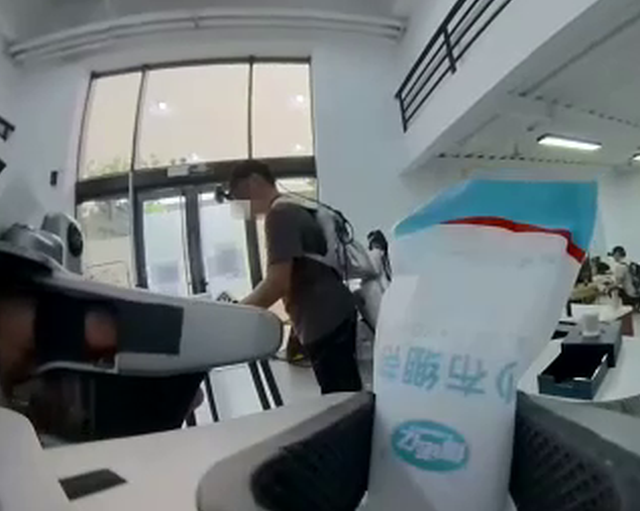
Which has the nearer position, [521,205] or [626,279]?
[521,205]

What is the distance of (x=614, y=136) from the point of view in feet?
10.042

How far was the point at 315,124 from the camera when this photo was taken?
4332mm

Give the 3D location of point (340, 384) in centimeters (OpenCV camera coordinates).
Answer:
(7.3, 63.3, 149.5)

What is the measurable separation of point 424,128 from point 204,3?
3.601 metres

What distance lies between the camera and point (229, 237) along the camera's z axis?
4589 mm

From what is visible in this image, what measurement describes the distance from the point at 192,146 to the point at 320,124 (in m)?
1.857

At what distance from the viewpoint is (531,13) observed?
1.450 m

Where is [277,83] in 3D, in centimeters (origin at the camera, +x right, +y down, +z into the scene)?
(-79.2, -261.8, 464.7)

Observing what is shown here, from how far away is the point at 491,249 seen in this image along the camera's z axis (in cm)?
9.1

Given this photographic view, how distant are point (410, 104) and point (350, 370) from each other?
3.822m

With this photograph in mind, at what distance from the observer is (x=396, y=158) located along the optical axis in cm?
438.6

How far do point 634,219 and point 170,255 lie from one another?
28.252 feet

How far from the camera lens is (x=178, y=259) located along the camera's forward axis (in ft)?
14.988

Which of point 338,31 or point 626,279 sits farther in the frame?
point 338,31

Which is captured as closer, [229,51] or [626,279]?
[626,279]

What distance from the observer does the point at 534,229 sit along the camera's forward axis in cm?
8.5
